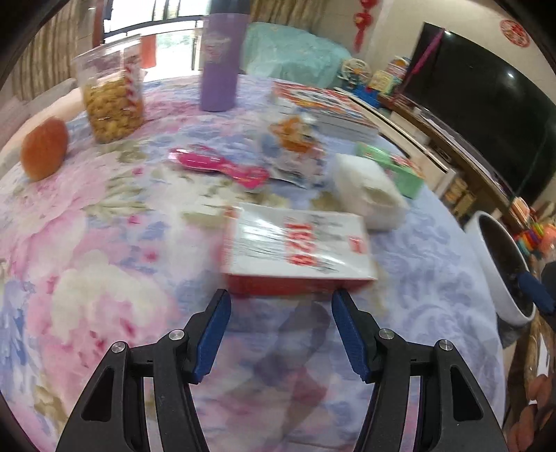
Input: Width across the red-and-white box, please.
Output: Somewhere near 2.0 inches.
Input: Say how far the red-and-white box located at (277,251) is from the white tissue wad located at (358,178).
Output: Approximately 4.4 inches.
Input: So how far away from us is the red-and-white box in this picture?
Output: Roughly 4.5 inches from the viewpoint.
